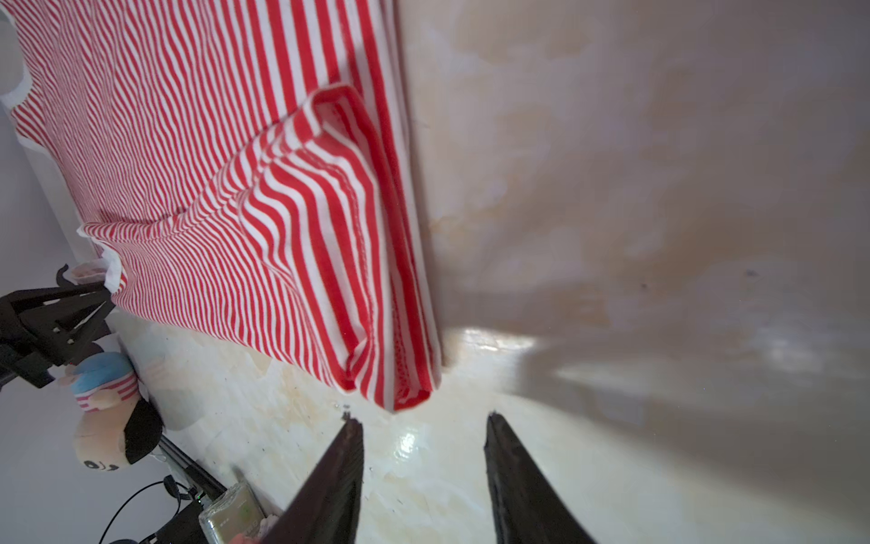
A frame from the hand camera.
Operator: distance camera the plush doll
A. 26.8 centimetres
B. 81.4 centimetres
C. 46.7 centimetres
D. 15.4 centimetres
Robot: C
